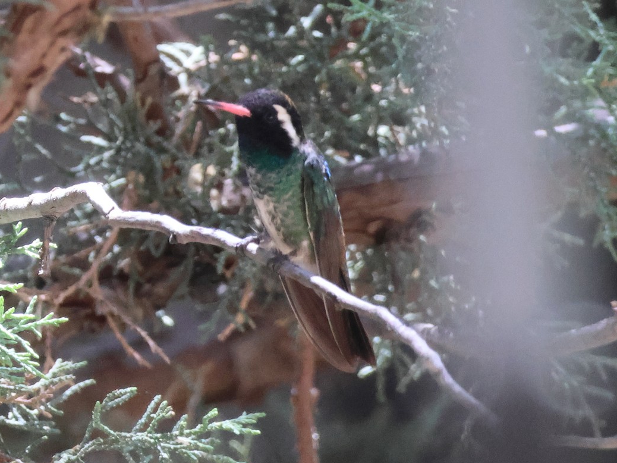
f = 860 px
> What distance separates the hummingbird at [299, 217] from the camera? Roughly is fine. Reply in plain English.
Along the camera's viewing axis, the hummingbird at [299, 217] is 26 centimetres out.
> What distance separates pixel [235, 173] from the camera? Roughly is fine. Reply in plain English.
Along the camera's viewing axis, pixel [235, 173] is 31 centimetres out.
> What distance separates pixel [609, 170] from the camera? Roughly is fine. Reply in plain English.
Along the camera's viewing axis, pixel [609, 170] is 27 centimetres out.
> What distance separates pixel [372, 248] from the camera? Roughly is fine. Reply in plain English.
Along the camera's viewing axis, pixel [372, 248] is 31 centimetres out.
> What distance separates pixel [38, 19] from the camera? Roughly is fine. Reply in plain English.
Along the camera's viewing axis, pixel [38, 19] is 22 centimetres out.
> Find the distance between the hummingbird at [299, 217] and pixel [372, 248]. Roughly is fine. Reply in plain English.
Straight-line distance, the hummingbird at [299, 217] to pixel [372, 248]: 5 centimetres.
